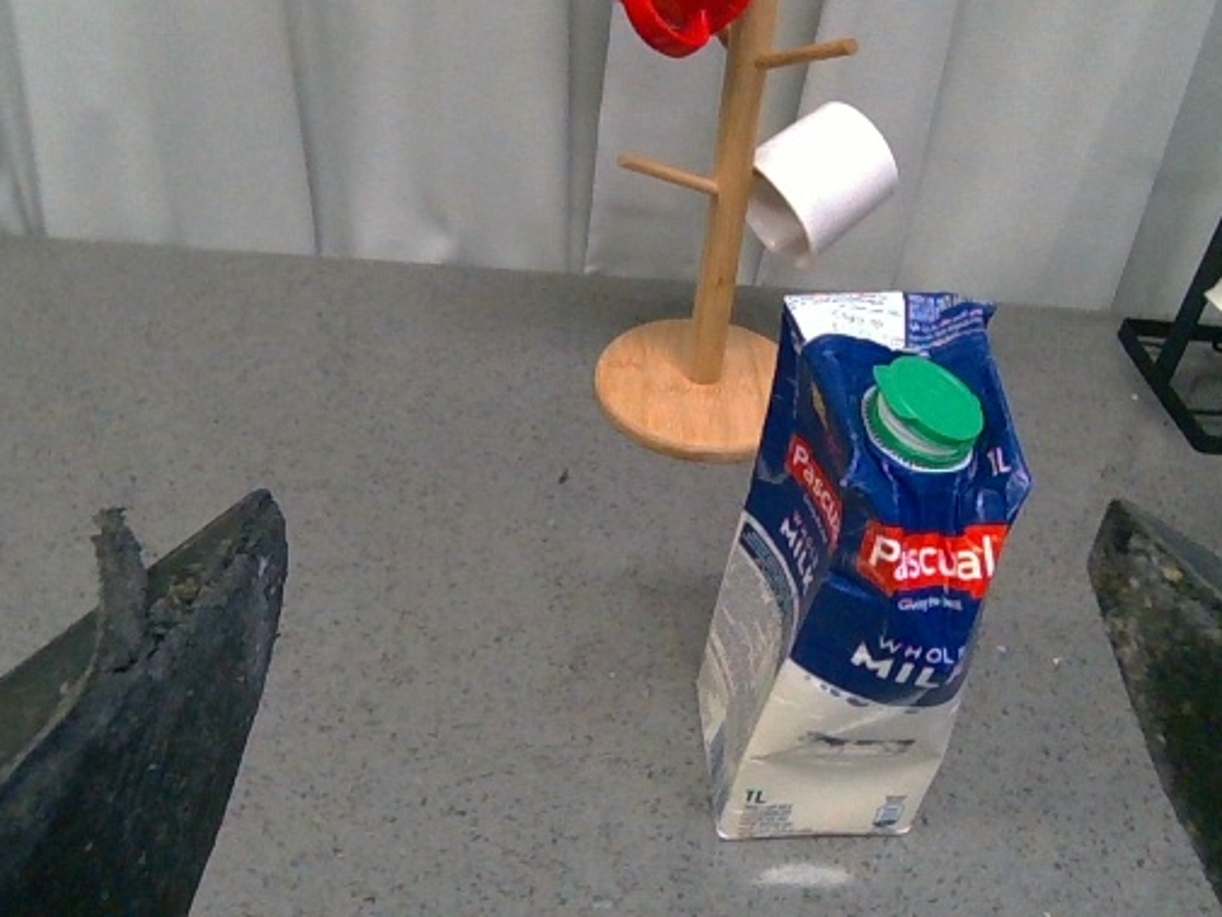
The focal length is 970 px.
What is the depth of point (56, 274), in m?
0.664
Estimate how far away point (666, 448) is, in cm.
54.1
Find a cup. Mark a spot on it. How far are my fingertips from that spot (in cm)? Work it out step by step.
Where the fingertips would meet: pixel (688, 526), depth ≈ 10.2 cm
Cup: pixel (821, 172), depth ≈ 50.6 cm
Forward = object depth - fingertip depth = 50.6 - 10.2 = 40.4 cm
Right of the fingertips ≈ 11.1 cm
Down from the fingertips ≈ -11.2 cm
Distance = √(forward² + right² + down²) = √(40.4² + 11.1² + (-11.2)²) = 43.4 cm
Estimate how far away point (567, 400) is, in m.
0.580
